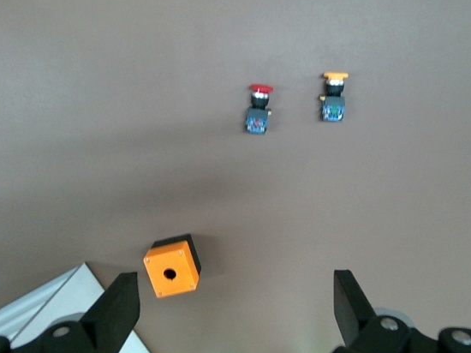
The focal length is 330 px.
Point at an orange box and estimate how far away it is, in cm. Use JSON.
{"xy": [171, 261], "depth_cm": 55.5}
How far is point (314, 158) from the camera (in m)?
0.578
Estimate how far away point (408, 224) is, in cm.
60.6
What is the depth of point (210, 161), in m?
0.580
